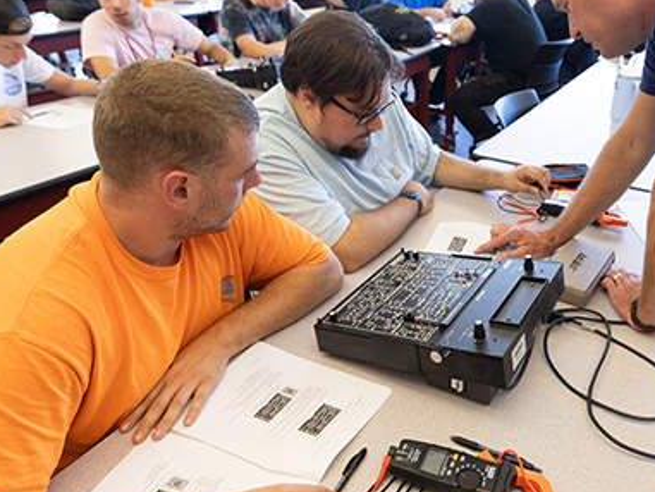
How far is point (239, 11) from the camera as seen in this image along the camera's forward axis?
415cm

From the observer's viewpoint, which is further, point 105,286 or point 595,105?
point 595,105

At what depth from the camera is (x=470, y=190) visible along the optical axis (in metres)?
1.75

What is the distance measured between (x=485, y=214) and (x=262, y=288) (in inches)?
26.9

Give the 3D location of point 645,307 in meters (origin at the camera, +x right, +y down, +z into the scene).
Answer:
(0.61, 0.12, 0.98)

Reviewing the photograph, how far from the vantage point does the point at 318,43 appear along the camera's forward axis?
137 centimetres

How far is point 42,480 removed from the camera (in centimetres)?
83

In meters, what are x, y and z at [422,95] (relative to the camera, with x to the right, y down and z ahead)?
(0.72, -1.09, 4.06)

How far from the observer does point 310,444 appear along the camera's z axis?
2.95ft

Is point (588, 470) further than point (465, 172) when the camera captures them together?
No

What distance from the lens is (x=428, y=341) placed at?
0.92 meters

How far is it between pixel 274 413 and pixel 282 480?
0.15 metres

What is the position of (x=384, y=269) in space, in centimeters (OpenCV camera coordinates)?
(13, 5, 118)

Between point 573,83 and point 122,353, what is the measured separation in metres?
2.77

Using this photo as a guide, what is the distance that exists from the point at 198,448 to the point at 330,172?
31.2 inches

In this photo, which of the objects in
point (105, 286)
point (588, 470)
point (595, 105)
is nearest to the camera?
point (588, 470)

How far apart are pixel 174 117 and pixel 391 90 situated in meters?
0.73

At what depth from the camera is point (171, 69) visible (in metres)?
0.94

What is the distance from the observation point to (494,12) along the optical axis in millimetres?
3586

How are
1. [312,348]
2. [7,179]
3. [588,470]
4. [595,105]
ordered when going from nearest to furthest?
1. [588,470]
2. [312,348]
3. [7,179]
4. [595,105]

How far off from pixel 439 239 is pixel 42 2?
5.46 m

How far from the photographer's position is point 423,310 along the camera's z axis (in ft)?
3.29

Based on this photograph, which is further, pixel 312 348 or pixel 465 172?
pixel 465 172
